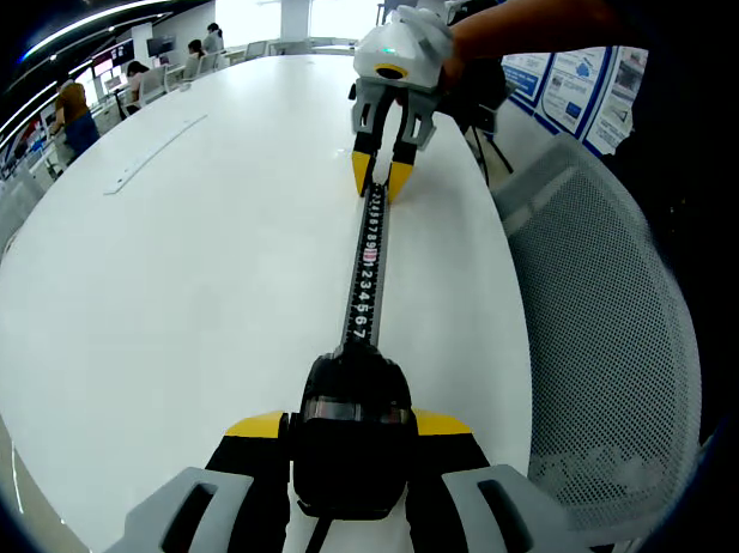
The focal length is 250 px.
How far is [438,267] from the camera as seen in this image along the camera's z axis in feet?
0.764

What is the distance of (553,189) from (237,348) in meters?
0.380

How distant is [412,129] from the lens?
0.229 metres

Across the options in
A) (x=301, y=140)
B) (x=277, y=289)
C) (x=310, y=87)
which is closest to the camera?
(x=277, y=289)

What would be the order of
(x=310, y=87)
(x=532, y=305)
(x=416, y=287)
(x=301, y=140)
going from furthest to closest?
(x=310, y=87) > (x=301, y=140) > (x=532, y=305) > (x=416, y=287)

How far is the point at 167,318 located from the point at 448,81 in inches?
13.61

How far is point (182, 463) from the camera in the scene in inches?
4.03

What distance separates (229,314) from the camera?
6.91 inches

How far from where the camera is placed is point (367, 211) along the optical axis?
0.832 ft

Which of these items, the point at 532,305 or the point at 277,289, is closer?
the point at 277,289

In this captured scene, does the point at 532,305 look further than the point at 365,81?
Yes

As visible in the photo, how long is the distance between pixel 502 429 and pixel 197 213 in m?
0.361

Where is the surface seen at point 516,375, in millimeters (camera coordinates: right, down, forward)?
(128, 83, 181)

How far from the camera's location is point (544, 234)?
9.94 inches

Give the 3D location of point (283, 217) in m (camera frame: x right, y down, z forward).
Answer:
(-0.086, -0.060, 0.241)

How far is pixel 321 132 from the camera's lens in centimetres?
36.6

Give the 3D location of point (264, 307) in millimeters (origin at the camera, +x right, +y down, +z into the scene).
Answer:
(-81, 23, 184)

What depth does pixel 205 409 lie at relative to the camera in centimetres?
13.1

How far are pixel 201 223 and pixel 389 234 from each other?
0.199 m

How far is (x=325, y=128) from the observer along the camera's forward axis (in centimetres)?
37.7

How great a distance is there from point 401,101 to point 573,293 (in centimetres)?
27.0

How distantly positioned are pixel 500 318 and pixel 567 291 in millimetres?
88

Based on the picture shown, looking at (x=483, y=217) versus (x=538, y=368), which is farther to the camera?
(x=483, y=217)
